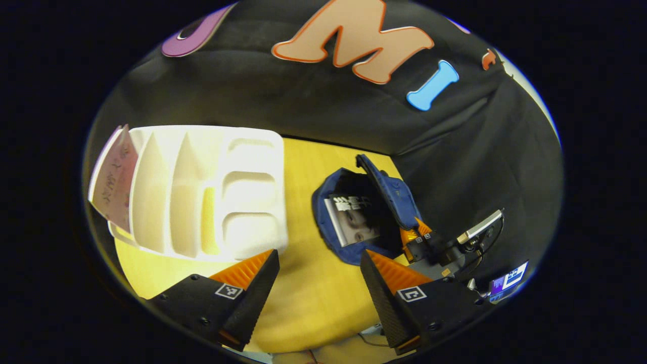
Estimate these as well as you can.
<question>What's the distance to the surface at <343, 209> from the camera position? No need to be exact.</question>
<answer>44 cm</answer>
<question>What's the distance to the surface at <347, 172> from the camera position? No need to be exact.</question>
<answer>48 cm</answer>
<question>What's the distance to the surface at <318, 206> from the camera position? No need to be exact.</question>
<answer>42 cm</answer>
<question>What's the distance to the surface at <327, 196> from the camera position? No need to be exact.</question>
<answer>44 cm</answer>
